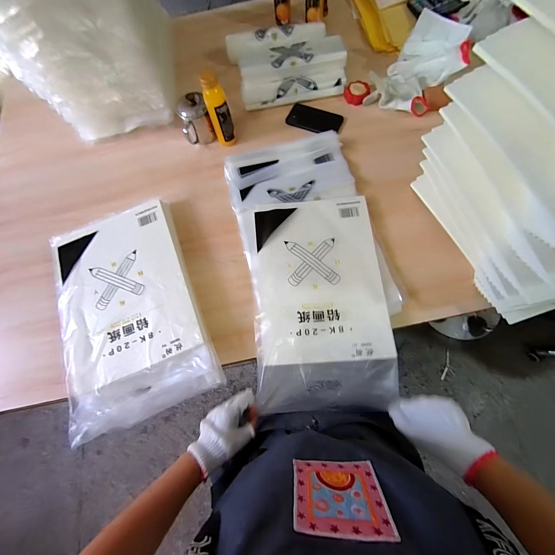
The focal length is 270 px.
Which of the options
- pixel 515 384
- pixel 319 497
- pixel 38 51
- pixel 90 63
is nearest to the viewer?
pixel 319 497

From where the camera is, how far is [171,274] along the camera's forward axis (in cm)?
57.7

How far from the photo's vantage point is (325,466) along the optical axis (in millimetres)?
272

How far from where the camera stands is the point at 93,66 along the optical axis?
2.098 feet

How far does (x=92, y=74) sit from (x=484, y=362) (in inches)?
68.06

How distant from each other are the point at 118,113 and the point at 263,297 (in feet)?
2.220

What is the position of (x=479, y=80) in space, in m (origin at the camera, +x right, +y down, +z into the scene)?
(0.293, -0.285, 0.392)

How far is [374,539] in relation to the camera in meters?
0.201

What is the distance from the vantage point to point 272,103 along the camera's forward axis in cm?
75.5

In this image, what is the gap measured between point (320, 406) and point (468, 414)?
1.077m

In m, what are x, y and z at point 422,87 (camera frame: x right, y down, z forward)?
(0.388, -0.510, 0.723)

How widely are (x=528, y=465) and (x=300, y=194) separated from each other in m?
1.313

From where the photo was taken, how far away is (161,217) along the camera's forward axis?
0.630 metres

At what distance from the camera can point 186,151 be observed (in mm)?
758

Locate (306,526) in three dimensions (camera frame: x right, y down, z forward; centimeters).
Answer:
(2.2, 19.6, 20.9)

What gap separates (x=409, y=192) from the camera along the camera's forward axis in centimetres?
64.7

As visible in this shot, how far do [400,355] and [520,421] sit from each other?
48.9 centimetres

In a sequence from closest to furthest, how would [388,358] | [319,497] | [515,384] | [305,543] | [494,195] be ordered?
[305,543]
[319,497]
[494,195]
[388,358]
[515,384]

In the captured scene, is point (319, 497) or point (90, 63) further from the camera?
point (90, 63)

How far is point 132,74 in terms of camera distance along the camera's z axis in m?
0.659

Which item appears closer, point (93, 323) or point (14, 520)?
point (93, 323)

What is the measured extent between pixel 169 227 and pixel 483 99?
0.615 metres

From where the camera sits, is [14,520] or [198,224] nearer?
[198,224]
